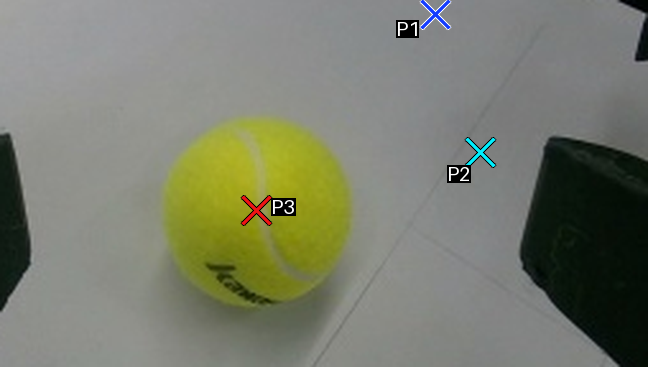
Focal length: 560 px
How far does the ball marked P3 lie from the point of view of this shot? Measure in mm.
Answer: 166
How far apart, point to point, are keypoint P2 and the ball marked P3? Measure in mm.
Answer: 159
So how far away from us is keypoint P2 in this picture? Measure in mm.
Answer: 291
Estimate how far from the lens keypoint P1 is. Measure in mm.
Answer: 350
